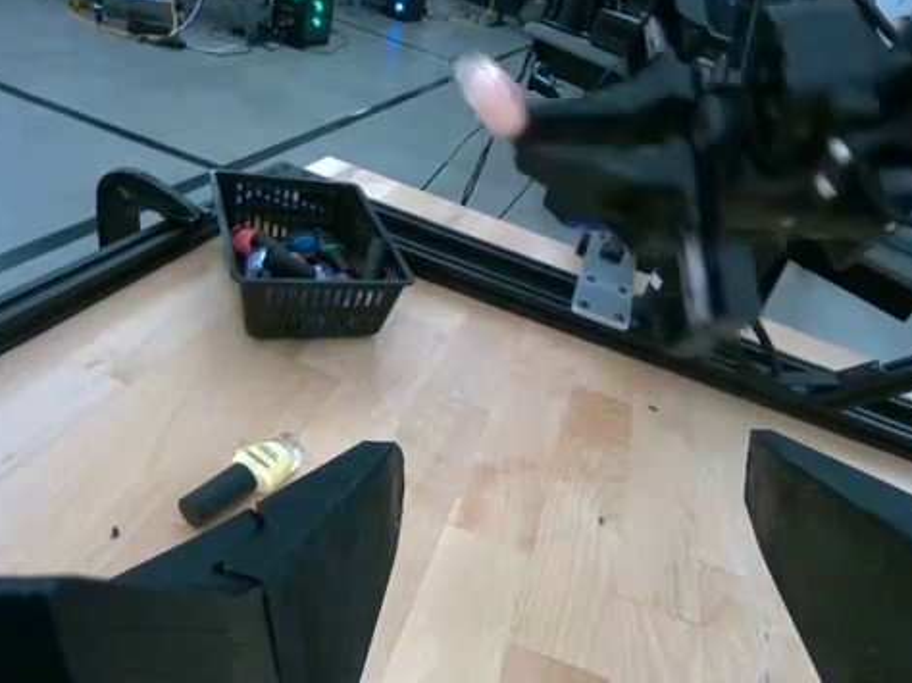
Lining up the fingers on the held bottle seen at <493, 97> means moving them 0.8 inches left and 2.5 inches up.
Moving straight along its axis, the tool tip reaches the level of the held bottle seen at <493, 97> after 7.2 inches.
